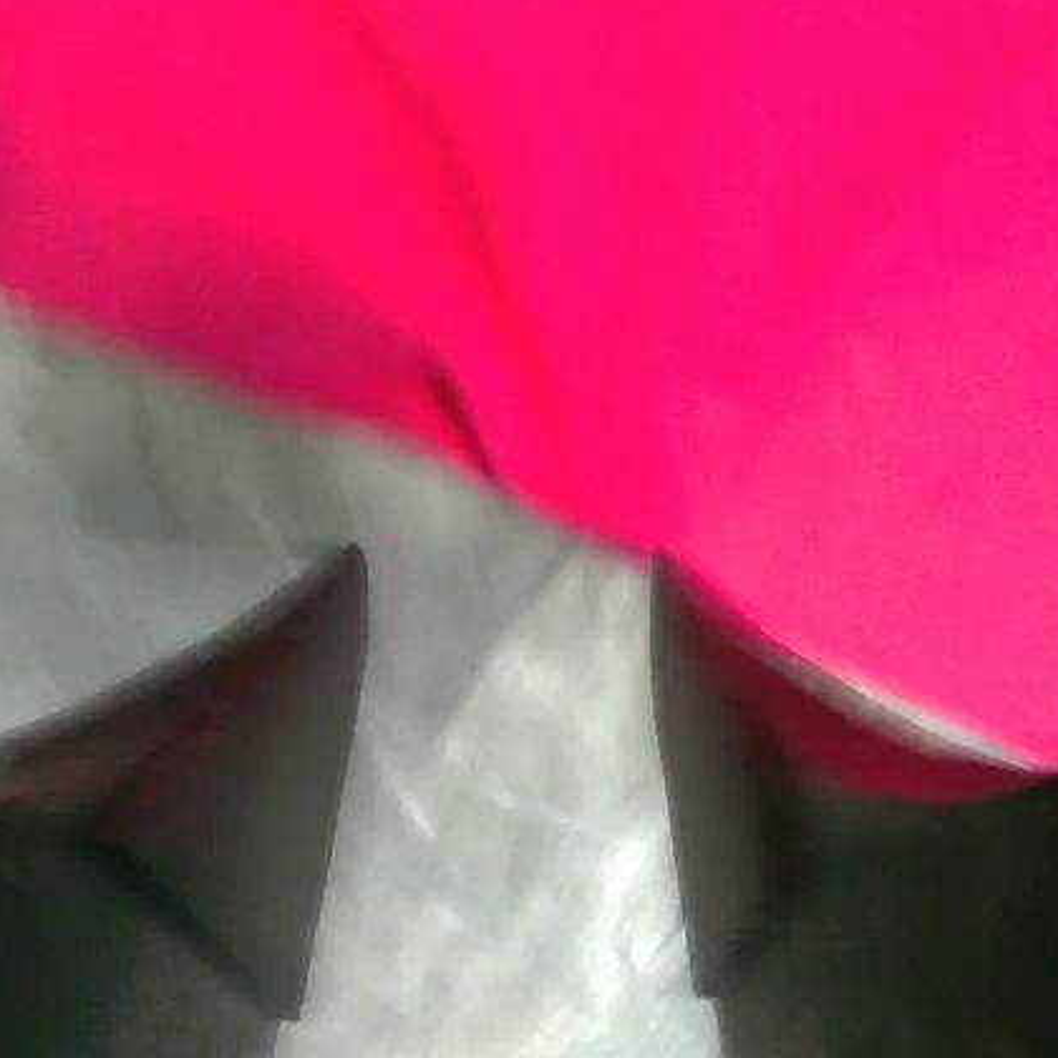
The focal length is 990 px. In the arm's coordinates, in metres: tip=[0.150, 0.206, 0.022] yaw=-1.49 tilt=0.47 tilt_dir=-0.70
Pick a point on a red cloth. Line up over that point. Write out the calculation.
Red cloth: pixel (830, 215)
Going straight down, the gripper lands at: (475, 516)
Error right in the picture ≈ 0.057 m
Error up in the picture ≈ 0.045 m
Picture right, in the arm's axes = (cos(yaw), sin(yaw)) = (cos(-1.49), sin(-1.49)) = (0.081, -0.997)
Picture up, in the arm's axes = (-sin(yaw), cos(yaw)) = (0.997, 0.081)
Move = error right × picture right + error up × picture up = 0.057 × (0.081, -0.997) + 0.045 × (0.997, 0.081) = (0.049, -0.053) m
Goal = tip + move = (0.150, 0.206) + (0.049, -0.053) = (0.199, 0.153) m
Length of the move = √(0.049² + (-0.053)²) = 0.072 m
Lined up already (within 0.02 m)? 0.072 ≥ 0.02, so no
